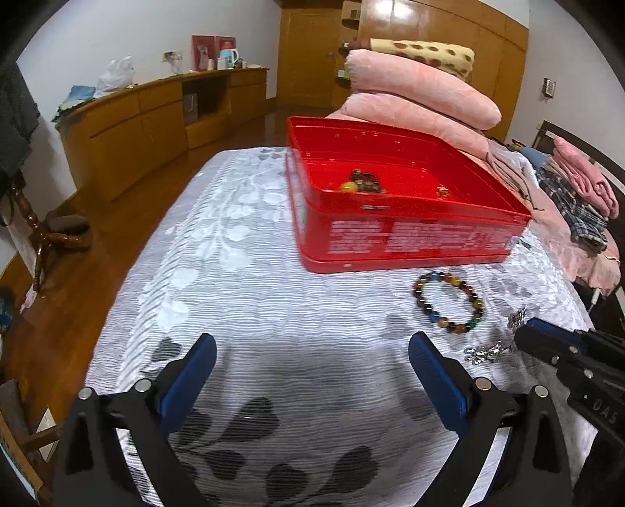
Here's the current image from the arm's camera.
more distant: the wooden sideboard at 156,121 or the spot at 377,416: wooden sideboard at 156,121
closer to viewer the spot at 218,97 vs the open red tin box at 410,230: open red tin box at 410,230
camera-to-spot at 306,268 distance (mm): 179
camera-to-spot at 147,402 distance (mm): 54
